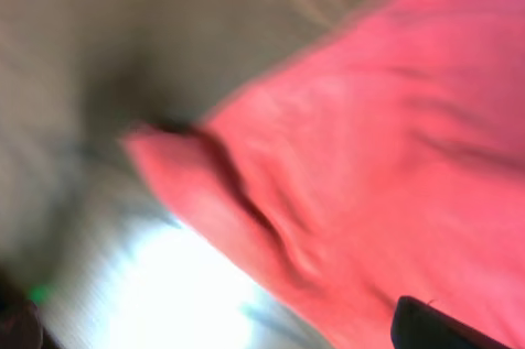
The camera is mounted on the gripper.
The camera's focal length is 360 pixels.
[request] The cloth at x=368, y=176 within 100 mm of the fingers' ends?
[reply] nope
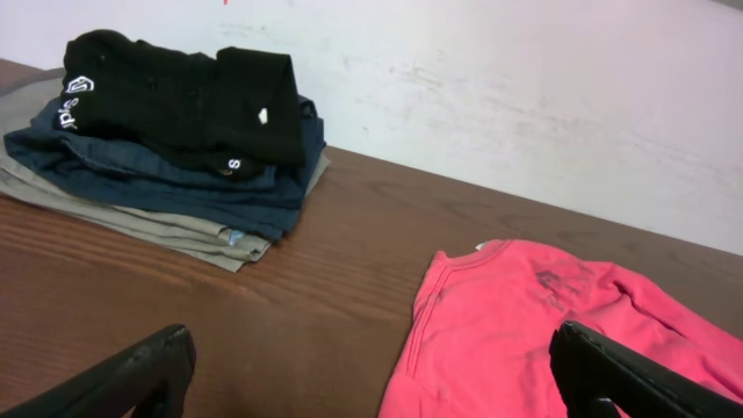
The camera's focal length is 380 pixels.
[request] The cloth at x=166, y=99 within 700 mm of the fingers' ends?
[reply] yep
